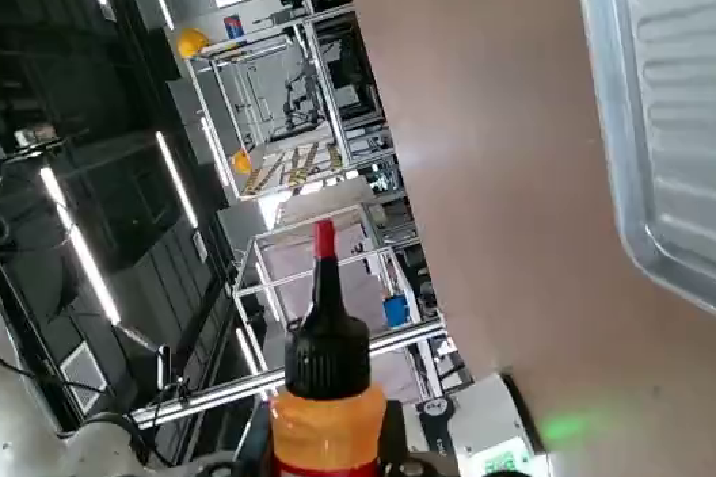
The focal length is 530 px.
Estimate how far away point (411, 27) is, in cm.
72.4
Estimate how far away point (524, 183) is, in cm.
47.8
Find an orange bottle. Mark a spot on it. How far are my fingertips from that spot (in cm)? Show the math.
Where the fingertips would meet: at (333, 420), depth ≈ 15.6 cm
Orange bottle: at (326, 418), depth ≈ 12.5 cm
Forward = object depth − fingertip depth = 12.5 − 15.6 = -3.1 cm
Right of the fingertips ≈ 0.0 cm
Down from the fingertips ≈ -1.1 cm
Total distance = √(forward² + right² + down²) = √((-3.1)² + 0.0² + (-1.1)²) = 3.3 cm
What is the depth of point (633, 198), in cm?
28.7
